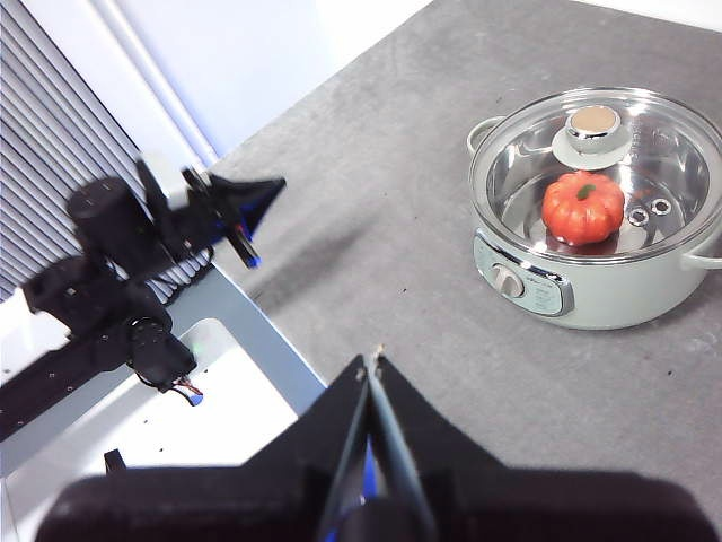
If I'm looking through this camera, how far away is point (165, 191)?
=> Roughly 0.439 meters.
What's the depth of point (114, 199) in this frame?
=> Its depth is about 0.430 meters.
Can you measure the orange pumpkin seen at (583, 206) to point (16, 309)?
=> It comes to 0.534 meters.
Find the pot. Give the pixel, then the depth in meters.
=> (587, 283), 0.462 meters
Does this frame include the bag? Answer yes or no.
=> no
